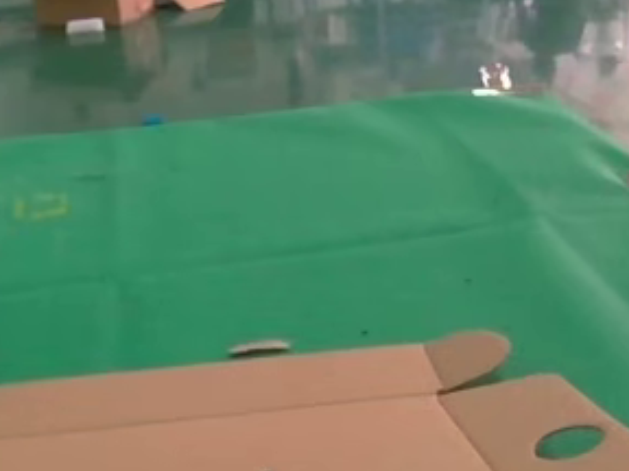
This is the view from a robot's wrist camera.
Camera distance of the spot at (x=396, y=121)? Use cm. about 75.0cm
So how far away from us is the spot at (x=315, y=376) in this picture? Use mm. about 418mm
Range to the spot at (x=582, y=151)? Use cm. about 67.1cm
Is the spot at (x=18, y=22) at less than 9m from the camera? yes
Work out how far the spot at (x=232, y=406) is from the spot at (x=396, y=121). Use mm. about 409mm
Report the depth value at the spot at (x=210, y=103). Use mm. about 3201mm
